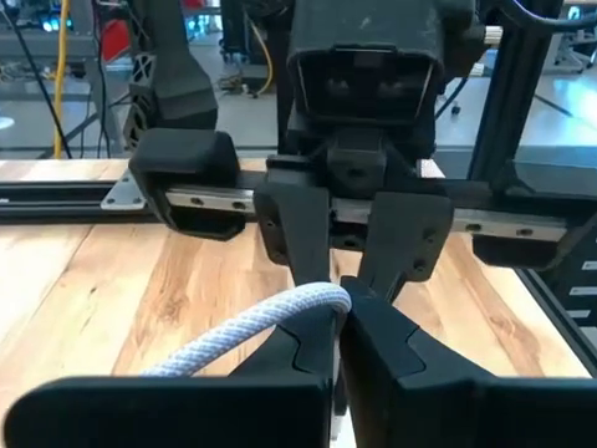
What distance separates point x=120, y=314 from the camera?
It's 37.7 centimetres away.
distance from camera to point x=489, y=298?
I'd say 39.1 centimetres.
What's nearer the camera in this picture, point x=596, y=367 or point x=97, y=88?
Point x=596, y=367.
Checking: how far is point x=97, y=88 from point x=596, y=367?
193.4 centimetres or so.
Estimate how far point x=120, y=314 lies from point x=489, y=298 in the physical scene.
About 35.5 centimetres, straight-line.
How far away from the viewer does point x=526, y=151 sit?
Its depth is about 242.3 centimetres.
